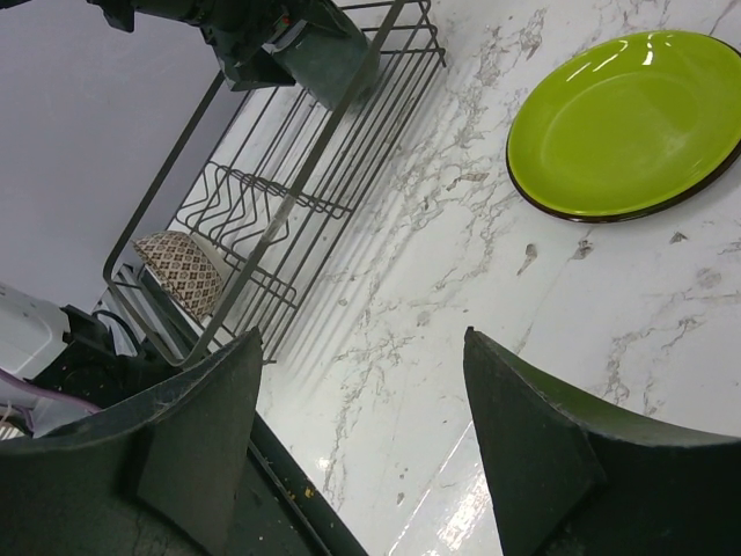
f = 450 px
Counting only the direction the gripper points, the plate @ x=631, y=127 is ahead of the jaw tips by 20.9 centimetres.
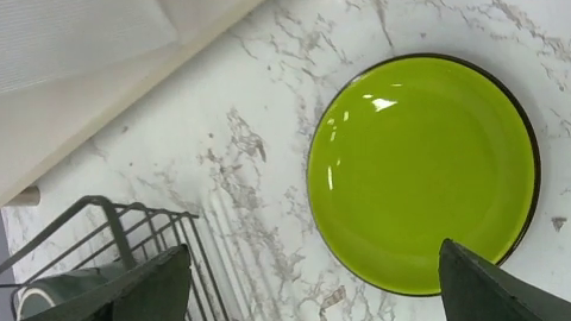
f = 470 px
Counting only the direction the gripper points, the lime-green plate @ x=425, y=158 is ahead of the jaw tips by 13.5 centimetres.
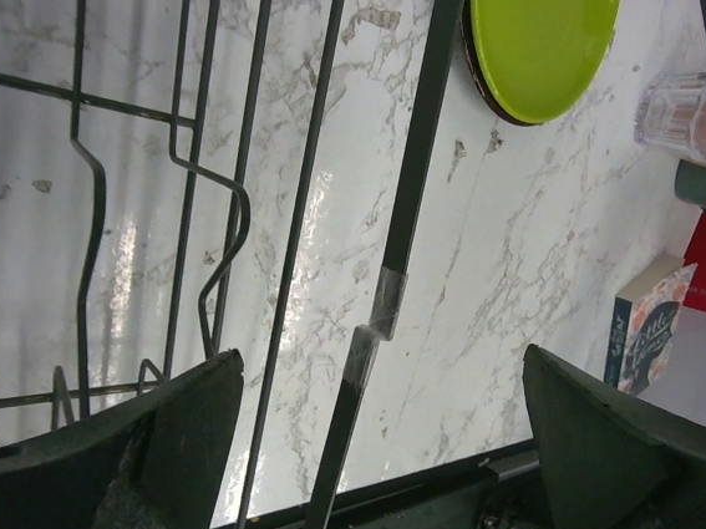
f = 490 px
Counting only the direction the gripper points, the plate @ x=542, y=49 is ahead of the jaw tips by 24.7 centimetres.
